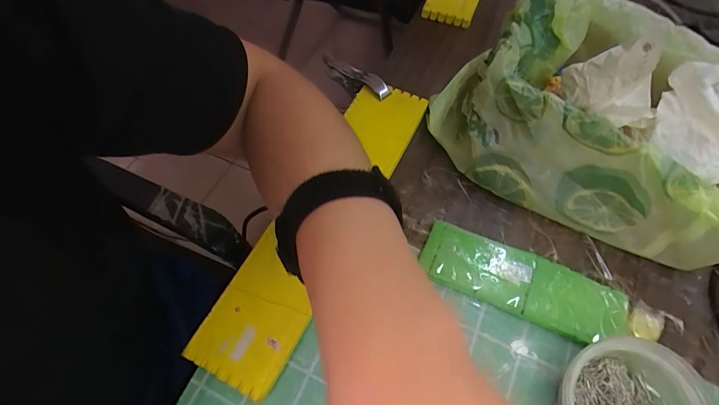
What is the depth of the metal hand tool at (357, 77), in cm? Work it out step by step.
Opposite edges: (323, 62), (391, 92)
Actual span parallel to the image plane ≈ 9.3 cm
Span in the image = √((391 - 323)² + (92 - 62)²) = 74 px
Focal length ≈ 370 px
Distance = focal length · actual span / span in the image = 370 · 9.3 / 74 = 46.5 cm
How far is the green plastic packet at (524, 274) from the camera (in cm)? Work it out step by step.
Opposite edges: (424, 244), (629, 329)
Actual span parallel to the image plane ≈ 20.2 cm
Span in the image = √((629 - 424)² + (329 - 244)²) = 222 px
Distance = focal length · actual span / span in the image = 370 · 20.2 / 222 = 33.7 cm
